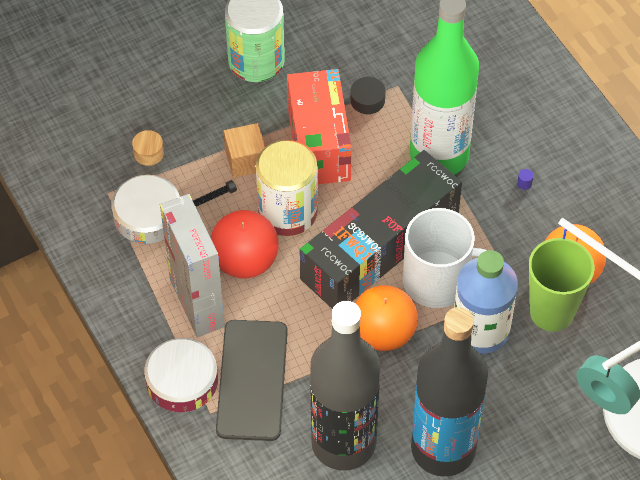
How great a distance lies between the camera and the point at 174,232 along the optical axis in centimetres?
217.3

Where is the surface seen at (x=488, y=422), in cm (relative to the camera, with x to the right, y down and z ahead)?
(19.7, 21.4, 224.1)

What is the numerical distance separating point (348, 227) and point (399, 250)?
0.08 m

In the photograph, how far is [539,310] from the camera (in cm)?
213.2

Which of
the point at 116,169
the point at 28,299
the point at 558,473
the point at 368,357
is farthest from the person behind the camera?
the point at 28,299

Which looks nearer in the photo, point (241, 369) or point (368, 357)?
point (368, 357)

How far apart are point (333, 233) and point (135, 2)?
0.50m

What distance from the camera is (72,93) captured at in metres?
2.49

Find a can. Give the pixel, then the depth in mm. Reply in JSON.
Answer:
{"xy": [287, 186], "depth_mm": 2281}

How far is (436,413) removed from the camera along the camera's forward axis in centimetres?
207.6

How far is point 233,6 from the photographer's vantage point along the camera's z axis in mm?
2428

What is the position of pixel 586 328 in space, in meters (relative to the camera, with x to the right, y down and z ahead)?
(0.321, 0.107, 2.307)

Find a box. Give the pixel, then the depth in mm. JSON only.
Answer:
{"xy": [375, 230], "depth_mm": 2290}

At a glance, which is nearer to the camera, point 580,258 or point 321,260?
point 580,258

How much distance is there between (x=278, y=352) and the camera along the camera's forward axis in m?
2.28

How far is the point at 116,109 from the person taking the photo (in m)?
2.48

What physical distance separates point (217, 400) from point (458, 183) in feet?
1.29

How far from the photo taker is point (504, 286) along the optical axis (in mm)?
2190

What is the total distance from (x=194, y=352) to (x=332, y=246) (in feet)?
0.68
